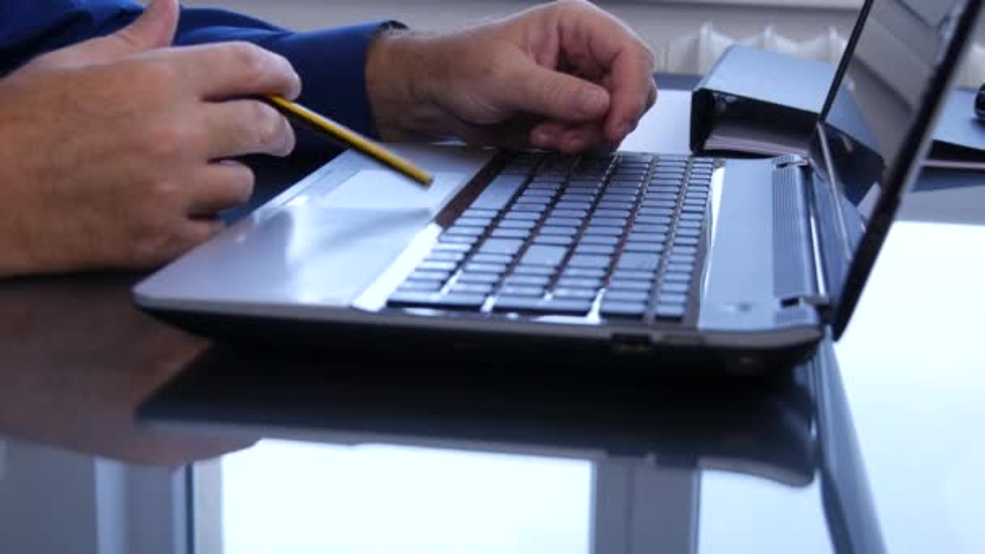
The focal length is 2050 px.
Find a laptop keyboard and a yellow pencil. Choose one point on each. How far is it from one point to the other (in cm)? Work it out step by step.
Laptop keyboard: pixel (572, 240), depth ≈ 110.0 cm
Yellow pencil: pixel (349, 138), depth ≈ 119.3 cm
Gap across the image ≈ 14.1 cm
Depth gap = 119.3 - 110.0 = 9.3 cm
Distance = √(gap across the image² + depth gap²) = √(14.1² + 9.3²) = 16.9 cm
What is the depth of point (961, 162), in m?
1.489
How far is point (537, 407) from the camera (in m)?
0.972
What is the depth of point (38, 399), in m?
0.967
